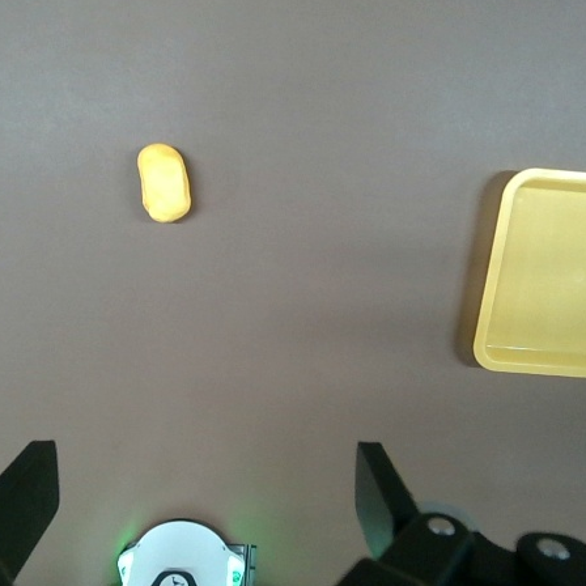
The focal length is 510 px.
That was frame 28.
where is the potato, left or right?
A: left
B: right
A
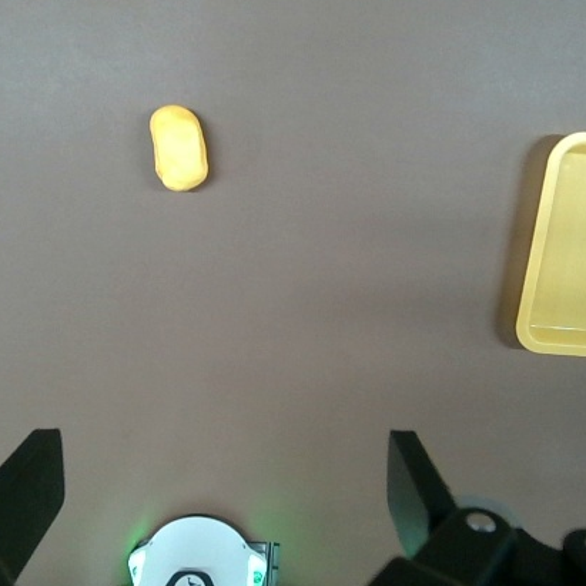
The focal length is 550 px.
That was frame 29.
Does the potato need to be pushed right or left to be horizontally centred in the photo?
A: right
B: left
A
